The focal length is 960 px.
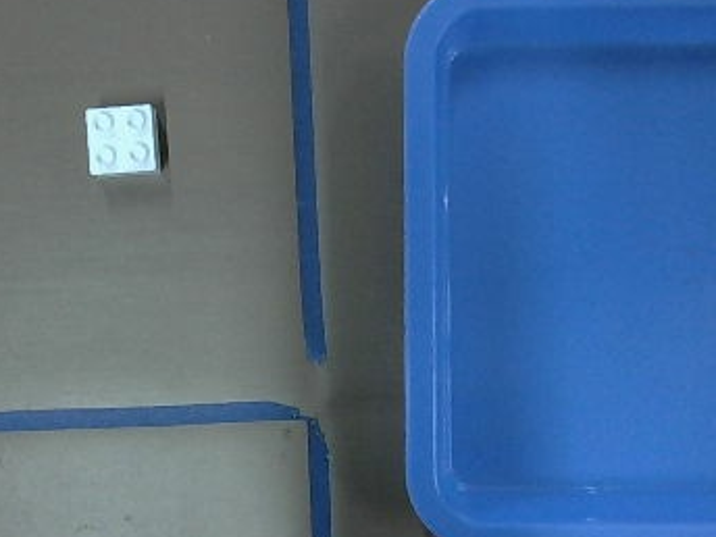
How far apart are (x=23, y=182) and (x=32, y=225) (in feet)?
0.07

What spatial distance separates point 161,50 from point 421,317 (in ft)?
0.61

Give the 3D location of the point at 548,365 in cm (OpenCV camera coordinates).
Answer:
(9.3, 4.8, 48.5)

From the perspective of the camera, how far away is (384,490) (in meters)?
0.48

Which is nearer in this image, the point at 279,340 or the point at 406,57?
the point at 406,57

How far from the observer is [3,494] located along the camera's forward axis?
47.2 cm

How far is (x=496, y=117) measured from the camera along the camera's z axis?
1.583 feet

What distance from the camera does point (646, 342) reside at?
48.8cm

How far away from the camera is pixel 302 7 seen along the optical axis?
1.575 ft

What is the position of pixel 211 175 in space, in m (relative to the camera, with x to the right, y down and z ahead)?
(-0.074, -0.046, 0.478)

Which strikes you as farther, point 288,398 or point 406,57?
point 288,398

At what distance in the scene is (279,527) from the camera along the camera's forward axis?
480 millimetres

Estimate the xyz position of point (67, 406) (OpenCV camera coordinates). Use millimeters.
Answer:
(-146, 70, 474)

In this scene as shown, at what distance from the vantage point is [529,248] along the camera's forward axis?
48.4 cm

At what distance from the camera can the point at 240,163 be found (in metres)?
0.48

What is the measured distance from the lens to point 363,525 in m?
0.48

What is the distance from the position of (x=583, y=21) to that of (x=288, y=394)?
0.752 feet

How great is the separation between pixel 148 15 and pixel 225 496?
0.24 metres

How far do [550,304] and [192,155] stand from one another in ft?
0.63

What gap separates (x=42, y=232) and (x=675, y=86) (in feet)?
1.05
